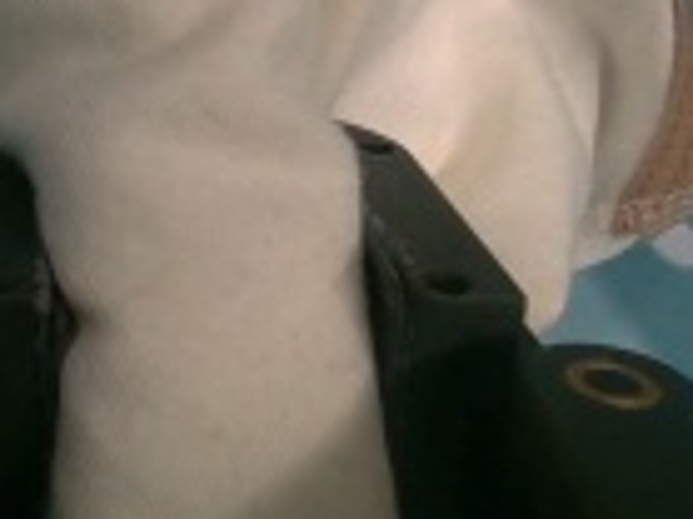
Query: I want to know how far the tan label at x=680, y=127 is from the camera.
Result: roughly 13.9 centimetres
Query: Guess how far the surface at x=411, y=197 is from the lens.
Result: roughly 9.1 centimetres
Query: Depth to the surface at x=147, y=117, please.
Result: roughly 7.5 centimetres
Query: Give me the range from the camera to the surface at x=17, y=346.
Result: roughly 7.4 centimetres
